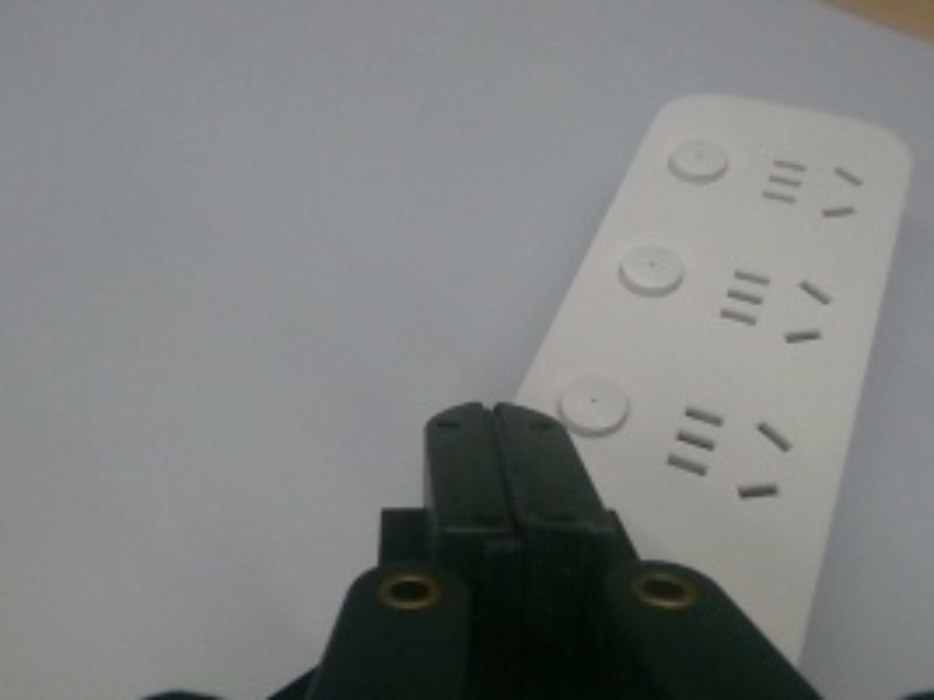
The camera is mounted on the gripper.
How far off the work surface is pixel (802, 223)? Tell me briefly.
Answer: Its height is 3.3 centimeters.
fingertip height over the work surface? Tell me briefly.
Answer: I'd estimate 6.9 centimeters.
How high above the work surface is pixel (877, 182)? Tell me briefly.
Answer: It's 3.3 centimeters up.
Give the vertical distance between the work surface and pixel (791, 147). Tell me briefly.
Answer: Its height is 3.3 centimeters.
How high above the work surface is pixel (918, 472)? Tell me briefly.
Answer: Its height is 0.0 centimeters.
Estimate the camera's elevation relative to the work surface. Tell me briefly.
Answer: It's 16.9 centimeters up.
